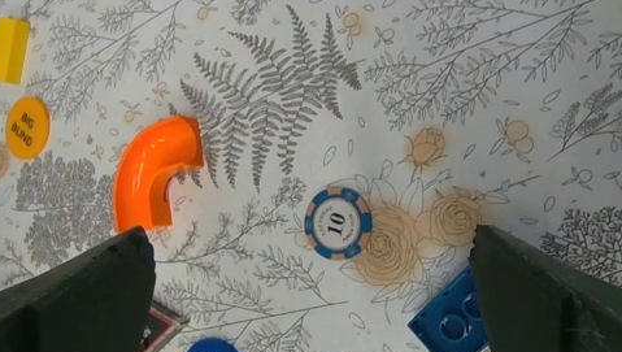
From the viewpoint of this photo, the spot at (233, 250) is 13.5 inches away.
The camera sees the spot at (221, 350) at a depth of 13.4 inches.
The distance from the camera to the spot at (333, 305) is 12.2 inches.
